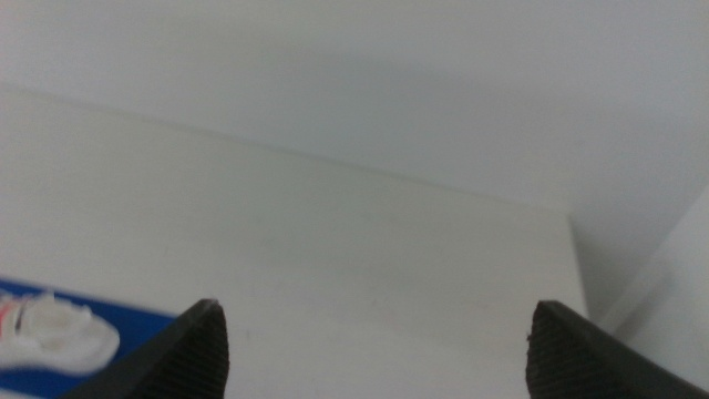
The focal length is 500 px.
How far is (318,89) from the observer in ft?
2.047

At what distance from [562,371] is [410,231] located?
50.9 centimetres

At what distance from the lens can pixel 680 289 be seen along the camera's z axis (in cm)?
62.2

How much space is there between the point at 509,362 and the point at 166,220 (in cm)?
39.4

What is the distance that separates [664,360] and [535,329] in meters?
0.642

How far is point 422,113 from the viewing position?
2.040ft

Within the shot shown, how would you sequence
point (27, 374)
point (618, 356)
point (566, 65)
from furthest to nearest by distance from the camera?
point (566, 65), point (27, 374), point (618, 356)

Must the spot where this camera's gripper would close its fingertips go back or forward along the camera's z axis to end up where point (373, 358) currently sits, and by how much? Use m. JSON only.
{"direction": "forward", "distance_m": 0.354}

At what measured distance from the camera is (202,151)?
668mm

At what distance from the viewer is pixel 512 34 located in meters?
0.543

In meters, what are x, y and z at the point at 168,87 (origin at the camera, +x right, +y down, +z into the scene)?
(-0.234, -0.151, 0.659)

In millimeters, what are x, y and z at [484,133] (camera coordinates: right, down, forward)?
(171, -85, 625)

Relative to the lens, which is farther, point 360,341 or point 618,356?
point 360,341

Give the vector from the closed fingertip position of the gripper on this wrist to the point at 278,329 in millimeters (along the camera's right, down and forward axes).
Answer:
(-73, 91, 363)

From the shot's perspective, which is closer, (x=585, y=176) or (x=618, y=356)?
(x=618, y=356)

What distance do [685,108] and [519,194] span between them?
21.0 centimetres

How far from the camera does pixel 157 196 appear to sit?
59.2 cm

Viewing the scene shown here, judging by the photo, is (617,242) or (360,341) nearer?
(360,341)

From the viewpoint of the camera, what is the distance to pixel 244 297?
1.652 ft

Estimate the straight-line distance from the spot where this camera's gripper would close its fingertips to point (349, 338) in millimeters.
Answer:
381

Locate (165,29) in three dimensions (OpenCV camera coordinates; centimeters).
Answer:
(-21.9, -20.8, 60.6)

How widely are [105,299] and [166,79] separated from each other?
307 mm

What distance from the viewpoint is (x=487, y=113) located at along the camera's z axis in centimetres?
60.7

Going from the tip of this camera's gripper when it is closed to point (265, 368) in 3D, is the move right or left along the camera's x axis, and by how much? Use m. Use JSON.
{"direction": "left", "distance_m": 0.081}

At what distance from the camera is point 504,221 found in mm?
650

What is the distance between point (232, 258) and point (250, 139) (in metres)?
0.214

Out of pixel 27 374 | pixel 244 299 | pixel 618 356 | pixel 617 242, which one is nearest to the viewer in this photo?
pixel 618 356
